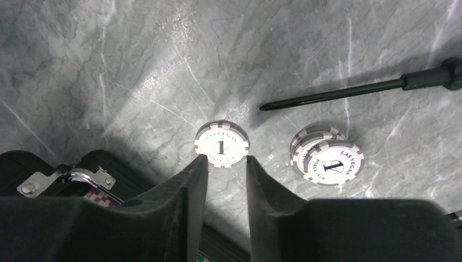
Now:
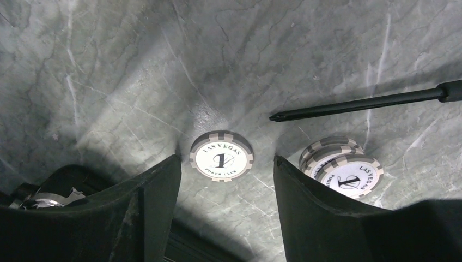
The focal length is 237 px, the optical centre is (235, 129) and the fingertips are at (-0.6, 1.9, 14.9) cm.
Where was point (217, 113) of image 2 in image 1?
[216, 104]
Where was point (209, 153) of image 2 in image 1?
[211, 140]
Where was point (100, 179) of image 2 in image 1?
[121, 164]
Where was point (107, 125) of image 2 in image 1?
[128, 115]
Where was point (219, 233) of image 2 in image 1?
[223, 221]
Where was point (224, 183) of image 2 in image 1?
[225, 170]
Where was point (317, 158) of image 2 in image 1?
[303, 143]
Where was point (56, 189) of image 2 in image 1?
[86, 166]
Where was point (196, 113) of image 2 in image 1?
[199, 104]
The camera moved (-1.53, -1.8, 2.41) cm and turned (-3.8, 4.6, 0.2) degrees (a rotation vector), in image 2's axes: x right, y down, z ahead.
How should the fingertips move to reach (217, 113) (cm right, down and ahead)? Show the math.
In image 1: (216, 104)
Lens distortion: small
Corrected for the turn = (216, 104) rotated by (3.8, -4.6, -0.2) degrees = (196, 88)
Disparity in y = 88 - 113 = -25 px
Pixels from centre = 88 - 129 = -41 px
Depth = (focal length × move down - pixels from centre × move ahead) / disparity = (237 × (-1.8) - (-41) × 2.41) / (-25) = (-426.6 - (-98.81)) / (-25) = -327.79 / (-25) = 13.1 cm
Right of the camera = (x - centre x) × depth / focal length = (217 - 235) × 13.1 / 237 = -1.0 cm
Down from the camera = (y - centre y) × depth / focal length = (113 - 129) × 13.1 / 237 = -0.9 cm
From the fingertips = (right, down, depth) - fingertips = (-1.0, -0.9, 13.1) - (-0.6, 1.9, 14.9) = (-0.4, -2.8, -1.8) cm
Between the fingers? no
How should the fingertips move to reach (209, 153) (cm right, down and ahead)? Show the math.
In image 1: (211, 140)
Lens distortion: small
Corrected for the turn = (211, 140) rotated by (3.8, -4.6, -0.2) degrees = (192, 124)
Disparity in y = 124 - 153 = -29 px
Pixels from centre = 124 - 129 = -5 px
Depth = (focal length × move down - pixels from centre × move ahead) / disparity = (237 × (-1.8) - (-5) × 2.41) / (-29) = (-426.6 - (-12.05)) / (-29) = -414.55 / (-29) = 14.3 cm
Right of the camera = (x - centre x) × depth / focal length = (209 - 235) × 14.3 / 237 = -1.6 cm
Down from the camera = (y - centre y) × depth / focal length = (153 - 129) × 14.3 / 237 = 1.4 cm
From the fingertips = (right, down, depth) - fingertips = (-1.6, 1.4, 14.3) - (-0.6, 1.9, 14.9) = (-1.0, -0.5, -0.6) cm
Between the fingers? yes
